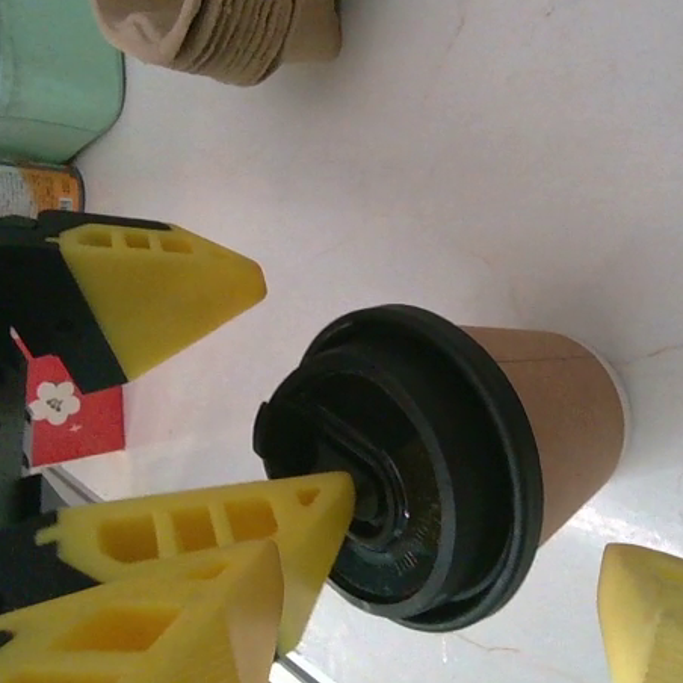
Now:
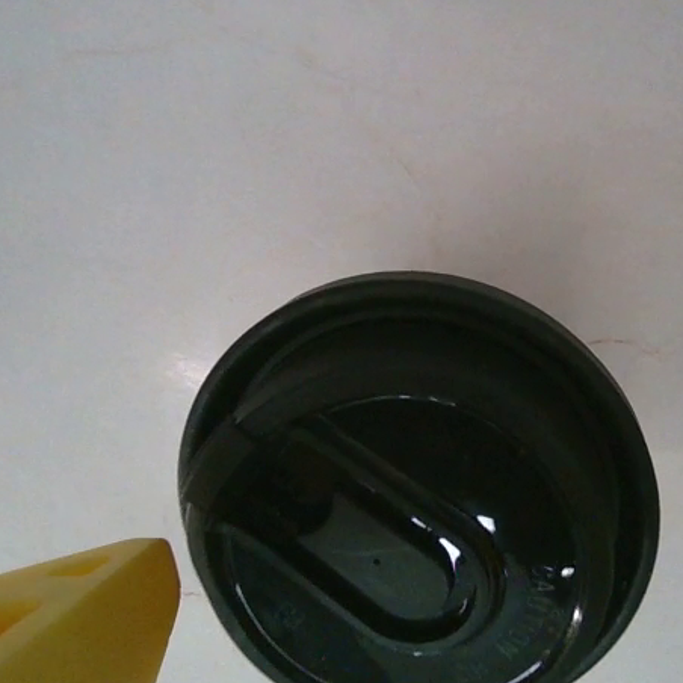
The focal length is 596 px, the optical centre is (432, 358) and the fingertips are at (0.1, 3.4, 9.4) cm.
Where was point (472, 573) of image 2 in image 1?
[389, 501]
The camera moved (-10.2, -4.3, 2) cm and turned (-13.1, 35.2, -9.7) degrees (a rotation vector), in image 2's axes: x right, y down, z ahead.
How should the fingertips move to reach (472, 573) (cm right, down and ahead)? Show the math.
In image 1: (389, 501)
Lens distortion: small
Without the rotation = (389, 501) rotated by (13.1, -35.2, 9.7) degrees = (-67, 330)
Shift in x = -67 - 472 = -539 px
Pixels from centre = -67 - 432 = -499 px
Depth = (focal length × move right - pixels from centre × move ahead) / shift = (596 × (-10.2) - (-499) × 2) / (-539) = (-6079.2 - (-998)) / (-539) = -5081.2 / (-539) = 9.4 cm
Right of the camera = (x - centre x) × depth / focal length = (472 - 432) × 9.4 / 596 = 0.6 cm
Down from the camera = (y - centre y) × depth / focal length = (573 - 358) × 9.4 / 596 = 3.4 cm
From the fingertips = (right, down, depth) - fingertips = (0.6, 3.4, 9.4) - (0.1, 3.4, 9.4) = (0.5, 0.0, 0.0) cm
Between the fingers? yes
